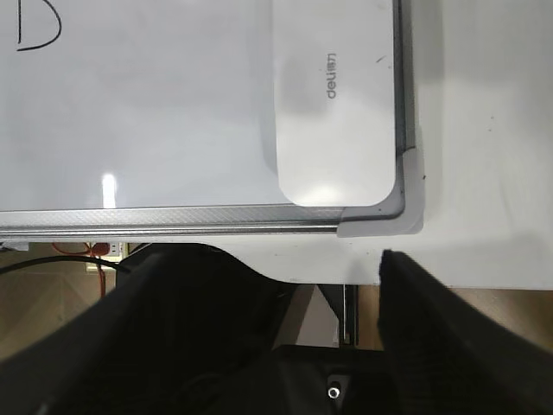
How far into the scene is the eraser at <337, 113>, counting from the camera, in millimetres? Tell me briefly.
Close to 216 mm.
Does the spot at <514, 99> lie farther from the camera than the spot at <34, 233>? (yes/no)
no
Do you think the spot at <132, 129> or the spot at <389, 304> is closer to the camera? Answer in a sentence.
The spot at <389, 304> is closest.
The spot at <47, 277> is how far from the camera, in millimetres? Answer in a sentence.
I'd say 1302 mm.
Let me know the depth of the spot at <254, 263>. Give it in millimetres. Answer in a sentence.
Its depth is about 273 mm.
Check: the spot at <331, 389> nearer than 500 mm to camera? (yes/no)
yes
